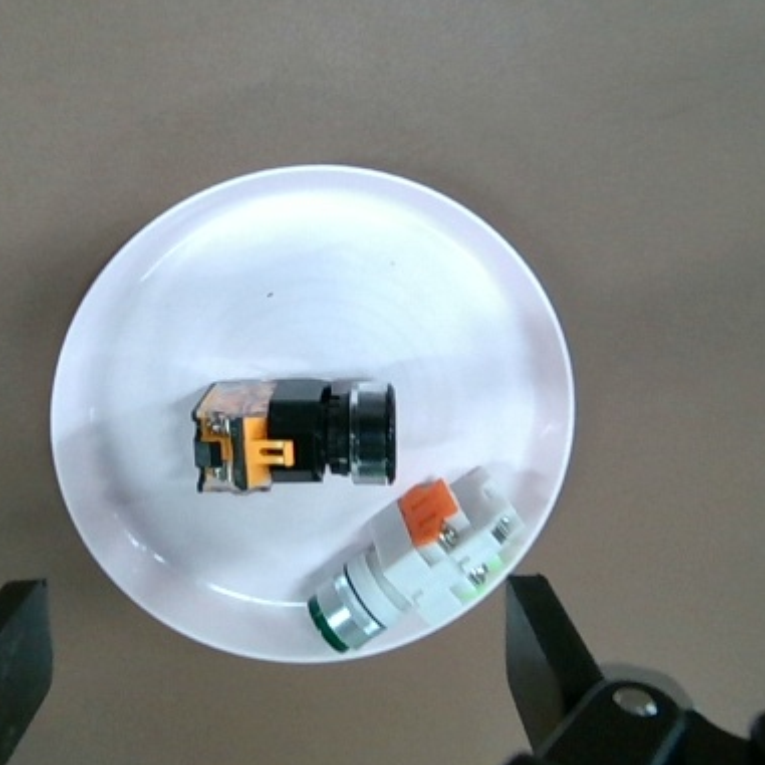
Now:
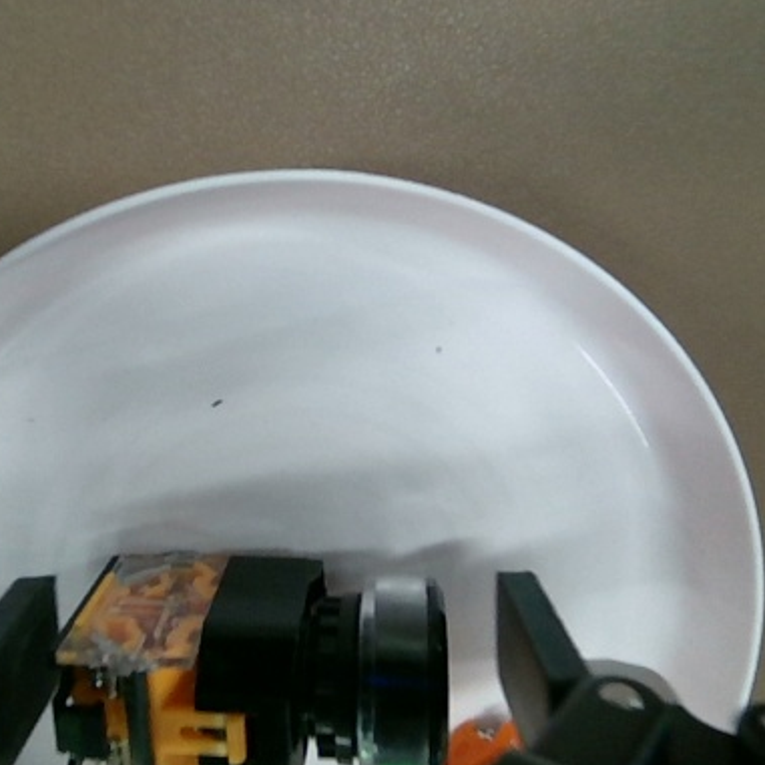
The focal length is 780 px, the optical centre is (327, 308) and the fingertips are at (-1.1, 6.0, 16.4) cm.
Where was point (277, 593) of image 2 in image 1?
[307, 388]
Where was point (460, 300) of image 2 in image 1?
[405, 237]
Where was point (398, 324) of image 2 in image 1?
[371, 250]
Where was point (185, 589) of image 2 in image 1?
[255, 393]
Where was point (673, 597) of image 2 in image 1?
[529, 399]
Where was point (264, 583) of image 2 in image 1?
[300, 384]
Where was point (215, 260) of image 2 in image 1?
[266, 216]
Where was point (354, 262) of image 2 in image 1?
[345, 215]
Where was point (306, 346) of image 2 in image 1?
[318, 262]
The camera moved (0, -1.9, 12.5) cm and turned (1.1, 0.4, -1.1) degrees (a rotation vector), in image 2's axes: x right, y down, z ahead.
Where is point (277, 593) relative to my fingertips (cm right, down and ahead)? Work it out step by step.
Same point in image 1: (307, 388)
Lens distortion: small
Without the rotation = (307, 388) rotated by (-1.1, -0.4, 1.1) degrees = (300, 403)
Parallax in y = 403 - 593 = -190 px
Pixels from centre = 403 - 308 = 95 px
Depth = (focal length × move down - pixels from centre × move ahead) / parallax = (780 × (-1.9) - 95 × 12.5) / (-190) = (-1482 - 1187.5) / (-190) = -2669.5 / (-190) = 14.1 cm
Right of the camera = (x - centre x) × depth / focal length = (277 - 327) × 14.1 / 780 = -0.9 cm
Down from the camera = (y - centre y) × depth / focal length = (593 - 308) × 14.1 / 780 = 5.2 cm
Offset = (right, down, depth) - fingertips = (-0.9, 5.2, 14.1) - (-1.1, 6.0, 16.4) = (0.2, -0.8, -2.3) cm
Between the fingers? maybe
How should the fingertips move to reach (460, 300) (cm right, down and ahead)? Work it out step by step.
Same point in image 1: (405, 237)
Lens distortion: small
Without the rotation = (405, 237) rotated by (-1.1, -0.4, 1.1) degrees = (401, 254)
Parallax in x = 401 - 460 = -59 px
Pixels from centre = 401 - 327 = 74 px
Depth = (focal length × move right - pixels from centre × move ahead) / parallax = (780 × 0 - 74 × 12.5) / (-59) = (0 - 925) / (-59) = -925 / (-59) = 15.7 cm
Right of the camera = (x - centre x) × depth / focal length = (460 - 327) × 15.7 / 780 = 2.7 cm
Down from the camera = (y - centre y) × depth / focal length = (300 - 308) × 15.7 / 780 = -0.2 cm
Offset = (right, down, depth) - fingertips = (2.7, -0.2, 15.7) - (-1.1, 6.0, 16.4) = (3.8, -6.2, -0.7) cm
Between the fingers? no
